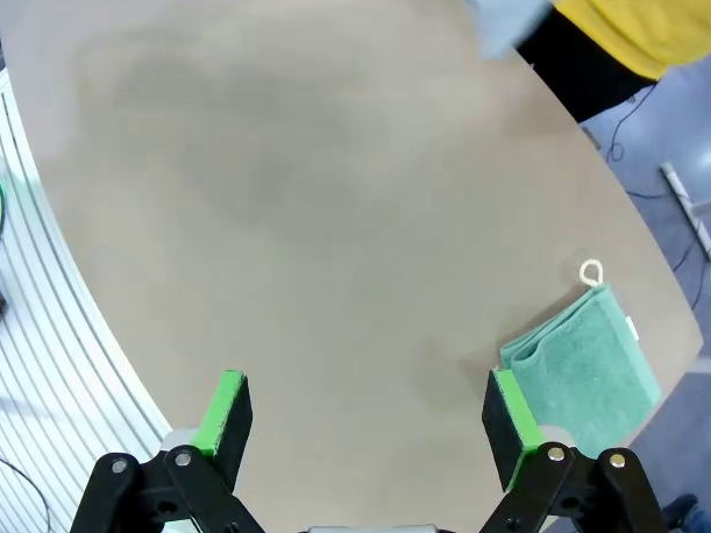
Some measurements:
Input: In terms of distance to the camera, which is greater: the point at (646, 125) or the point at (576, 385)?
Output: The point at (646, 125).
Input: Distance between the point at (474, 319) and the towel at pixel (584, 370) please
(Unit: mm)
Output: 141 millimetres.
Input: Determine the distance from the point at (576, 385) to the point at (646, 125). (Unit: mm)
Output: 1747 millimetres.
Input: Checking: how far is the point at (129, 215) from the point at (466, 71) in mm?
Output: 430 millimetres.
